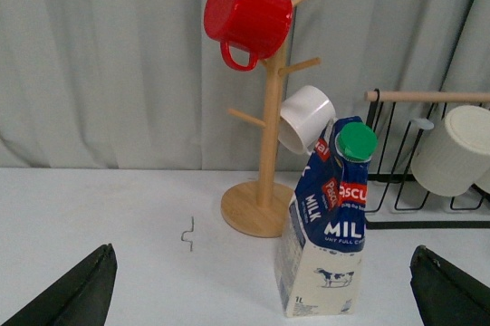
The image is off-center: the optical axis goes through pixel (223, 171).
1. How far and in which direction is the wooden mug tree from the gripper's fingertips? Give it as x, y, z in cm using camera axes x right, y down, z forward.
[3.6, 2.8, 41.5]
